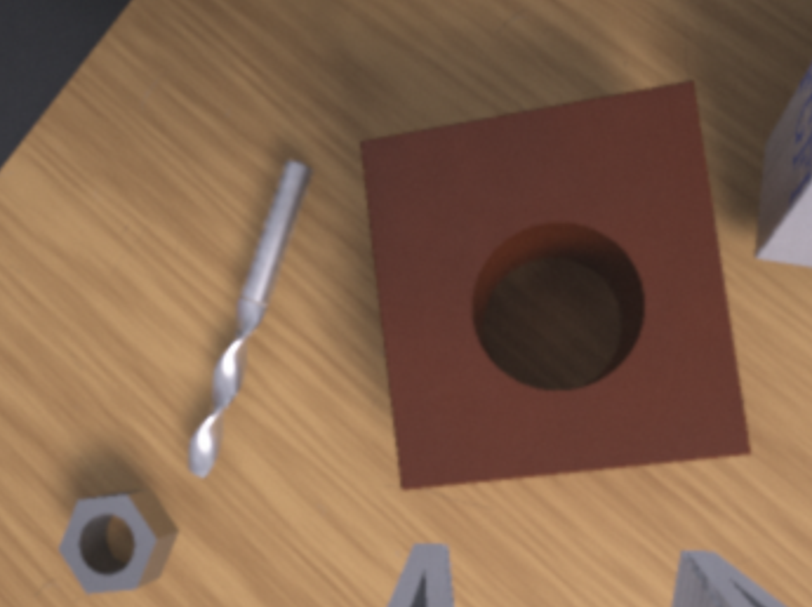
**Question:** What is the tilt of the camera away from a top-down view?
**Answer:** 12 degrees

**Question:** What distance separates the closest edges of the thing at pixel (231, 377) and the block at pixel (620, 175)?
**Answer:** 0.023 m

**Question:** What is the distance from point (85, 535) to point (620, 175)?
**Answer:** 0.169 m

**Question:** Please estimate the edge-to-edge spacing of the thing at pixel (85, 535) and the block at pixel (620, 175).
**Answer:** 0.074 m

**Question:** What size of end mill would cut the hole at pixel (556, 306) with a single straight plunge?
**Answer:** 0.036 m

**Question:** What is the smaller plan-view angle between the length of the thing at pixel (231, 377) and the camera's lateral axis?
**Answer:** 71 degrees

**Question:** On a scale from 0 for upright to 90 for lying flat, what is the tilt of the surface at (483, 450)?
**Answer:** 90 degrees

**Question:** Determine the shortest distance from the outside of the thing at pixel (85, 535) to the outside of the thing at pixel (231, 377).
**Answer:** 0.014 m

